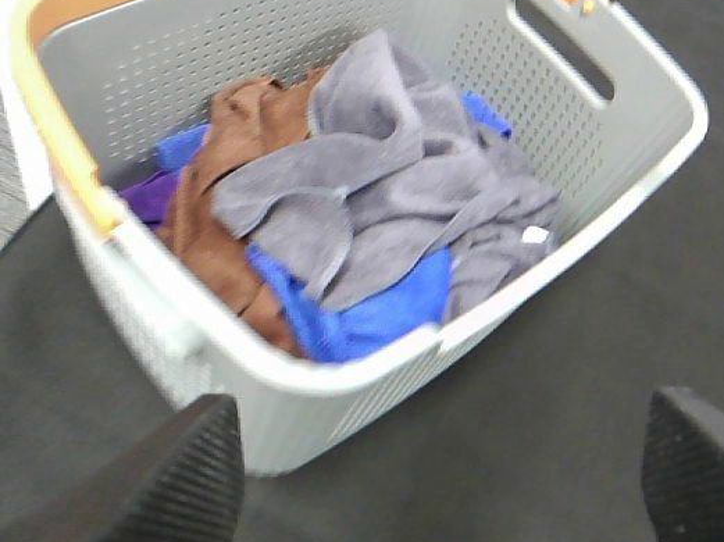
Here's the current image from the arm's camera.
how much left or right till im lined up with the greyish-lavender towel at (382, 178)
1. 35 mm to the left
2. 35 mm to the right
1

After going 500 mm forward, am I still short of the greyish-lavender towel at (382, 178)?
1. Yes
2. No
2

